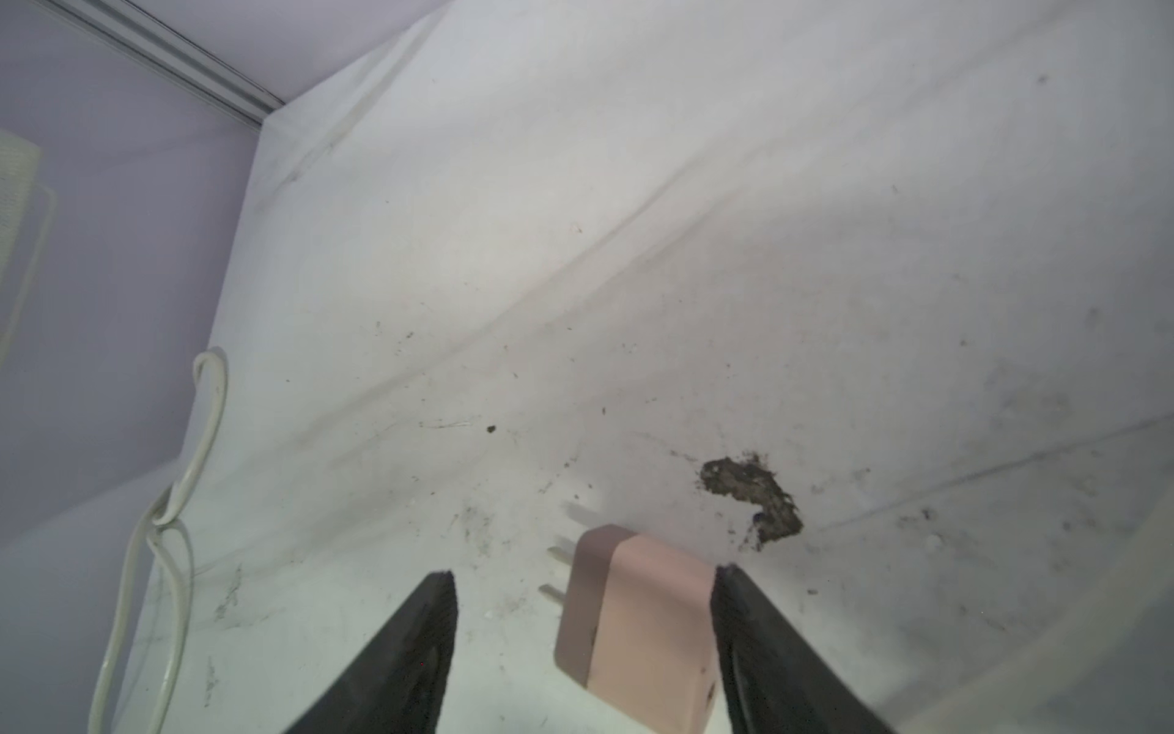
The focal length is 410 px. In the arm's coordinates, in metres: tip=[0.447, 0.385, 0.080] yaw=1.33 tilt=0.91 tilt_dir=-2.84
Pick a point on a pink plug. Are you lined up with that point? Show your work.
Pink plug: pixel (642, 624)
Going straight down, the gripper lands at: (638, 565)
Error right in the picture ~ -0.001 m
Error up in the picture ~ -0.015 m
Picture right, in the arm's axes = (cos(yaw), sin(yaw)) = (cos(1.33), sin(1.33)) = (0.238, 0.971)
Picture up, in the arm's axes = (-sin(yaw), cos(yaw)) = (-0.971, 0.238)
Move = error right * picture right + error up * picture up = -0.001 * (0.238, 0.971) + (-0.015) * (-0.971, 0.238) = (0.014, -0.005) m
Target = tip + move = (0.447, 0.385) + (0.014, -0.005) = (0.461, 0.380) m
Length of the move = sqrt(0.014**2 + (-0.005)**2) = 0.015 m
Lined up (within 0.02 m)? 0.015 < 0.02, so yes
